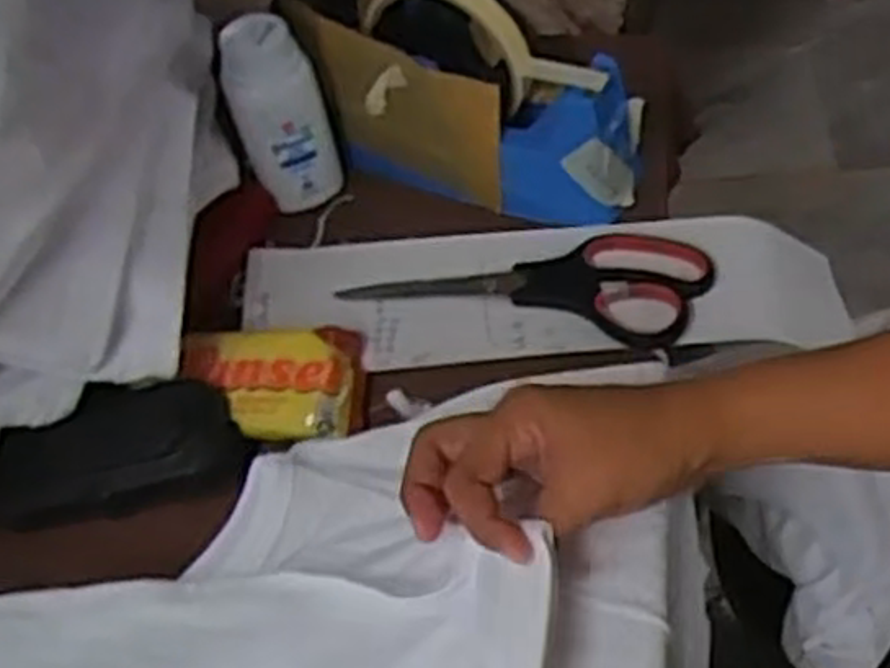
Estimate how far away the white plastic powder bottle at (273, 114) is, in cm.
58.4
